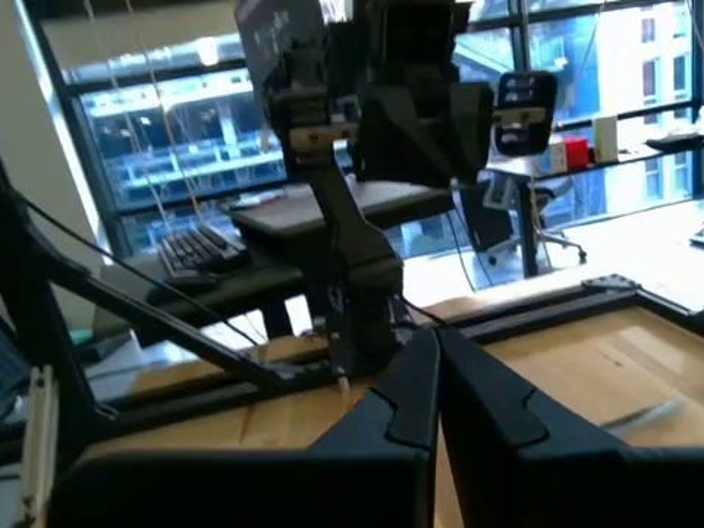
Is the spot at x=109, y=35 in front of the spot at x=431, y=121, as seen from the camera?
no

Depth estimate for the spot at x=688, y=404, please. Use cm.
Its depth is about 41 centimeters.

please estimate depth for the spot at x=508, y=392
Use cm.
Around 7 centimeters.

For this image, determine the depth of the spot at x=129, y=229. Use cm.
Estimated at 339 centimeters.

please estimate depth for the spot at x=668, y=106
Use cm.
Somewhere near 343 centimeters.

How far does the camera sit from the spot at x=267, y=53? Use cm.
Roughly 115 centimeters from the viewpoint.

